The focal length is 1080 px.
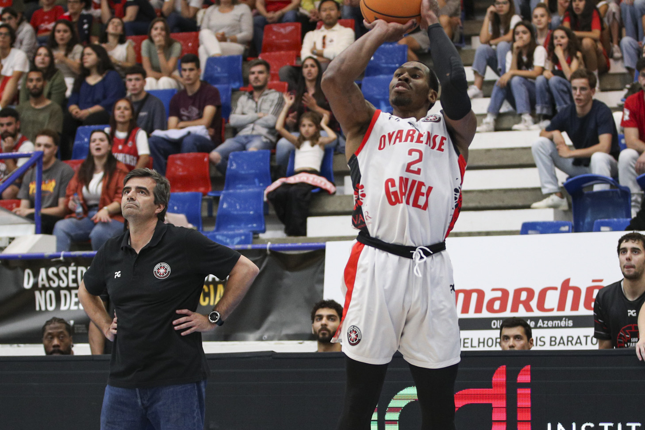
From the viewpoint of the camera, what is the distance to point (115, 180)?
12854 millimetres

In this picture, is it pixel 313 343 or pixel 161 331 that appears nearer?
pixel 161 331

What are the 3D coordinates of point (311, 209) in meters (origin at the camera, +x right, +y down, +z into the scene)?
(-0.13, -0.06, 12.70)

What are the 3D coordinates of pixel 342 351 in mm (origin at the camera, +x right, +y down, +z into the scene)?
(111, 772, 6057)

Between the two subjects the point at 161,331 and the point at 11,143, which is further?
the point at 11,143

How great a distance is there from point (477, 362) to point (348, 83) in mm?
2513

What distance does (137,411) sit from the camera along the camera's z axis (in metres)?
6.06

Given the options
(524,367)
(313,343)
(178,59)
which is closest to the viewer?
(524,367)

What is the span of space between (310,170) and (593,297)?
4797mm

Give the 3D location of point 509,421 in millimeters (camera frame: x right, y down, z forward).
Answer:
(1186, 1309, 6752)

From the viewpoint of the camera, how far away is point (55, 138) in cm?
1459

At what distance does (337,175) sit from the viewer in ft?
45.4

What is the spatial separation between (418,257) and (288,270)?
221 inches

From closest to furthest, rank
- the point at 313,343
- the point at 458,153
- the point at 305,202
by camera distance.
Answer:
the point at 458,153 < the point at 313,343 < the point at 305,202

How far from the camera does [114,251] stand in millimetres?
6286

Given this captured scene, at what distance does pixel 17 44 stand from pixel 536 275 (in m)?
11.2

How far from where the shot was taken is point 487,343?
948 cm

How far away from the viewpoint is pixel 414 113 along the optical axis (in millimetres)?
5419

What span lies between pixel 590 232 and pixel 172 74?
316 inches

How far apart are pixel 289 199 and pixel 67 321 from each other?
2895 millimetres

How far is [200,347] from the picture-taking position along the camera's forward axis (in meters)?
6.18

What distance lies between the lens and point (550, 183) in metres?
11.6
